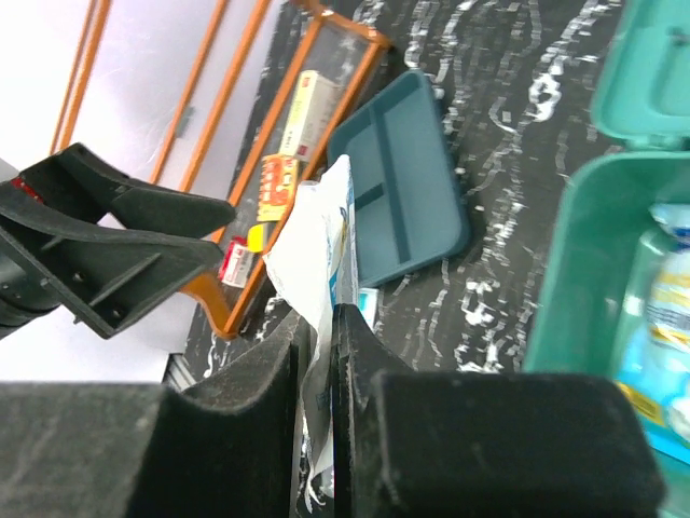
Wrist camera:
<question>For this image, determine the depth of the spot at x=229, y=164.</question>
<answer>Its depth is about 0.792 metres.</answer>
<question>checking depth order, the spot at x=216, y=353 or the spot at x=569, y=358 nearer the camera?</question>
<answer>The closer one is the spot at x=569, y=358.</answer>
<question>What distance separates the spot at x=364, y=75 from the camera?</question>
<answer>About 0.528 metres from the camera.</answer>
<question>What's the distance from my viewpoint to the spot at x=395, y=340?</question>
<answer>Roughly 0.452 metres from the viewpoint.</answer>
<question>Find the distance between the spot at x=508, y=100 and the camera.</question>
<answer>0.397 metres.</answer>
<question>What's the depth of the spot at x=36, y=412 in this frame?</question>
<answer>Depth: 0.031 metres.</answer>
